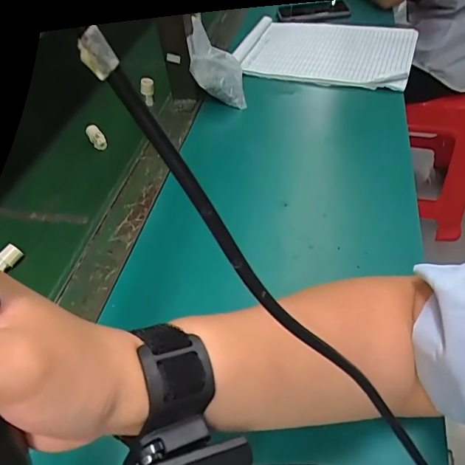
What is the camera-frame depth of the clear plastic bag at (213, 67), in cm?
66.6
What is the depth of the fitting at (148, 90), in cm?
68.0
